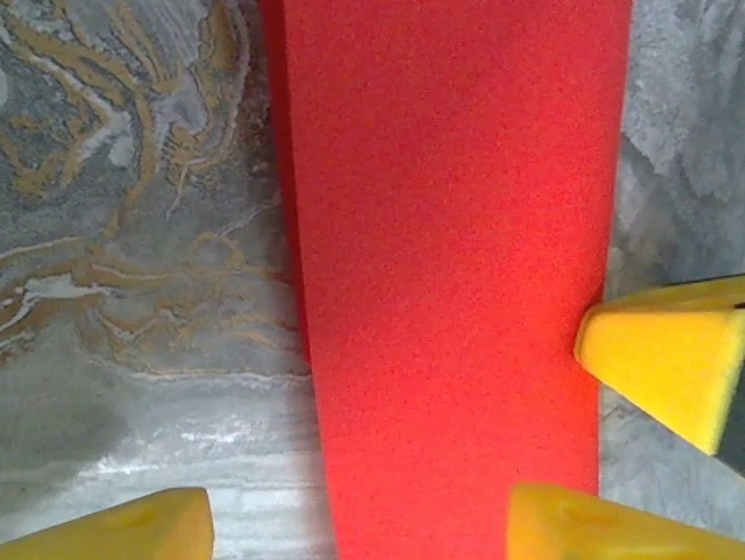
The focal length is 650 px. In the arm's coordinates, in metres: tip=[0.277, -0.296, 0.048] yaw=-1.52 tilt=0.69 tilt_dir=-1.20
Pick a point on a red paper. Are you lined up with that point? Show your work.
Red paper: pixel (448, 28)
Going straight down, the gripper lands at: (245, 434)
Offset right in the image: about 0.044 m
Offset up in the image: about 0.073 m
Image right, in the arm's axes = (cos(yaw), sin(yaw)) = (cos(-1.52), sin(-1.52)) = (0.051, -0.999)
Image up, in the arm's axes = (-sin(yaw), cos(yaw)) = (0.999, 0.051)
Move = offset right * image right + offset up * image up = 0.044 * (0.051, -0.999) + 0.073 * (0.999, 0.051) = (0.075, -0.040) m
New position = tip + move = (0.277, -0.296) + (0.075, -0.040) = (0.352, -0.336) m
Distance to move = sqrt(0.075^2 + (-0.040)^2) = 0.085 m
Lined up (within 0.02 m)? 0.085 >= 0.02, so no
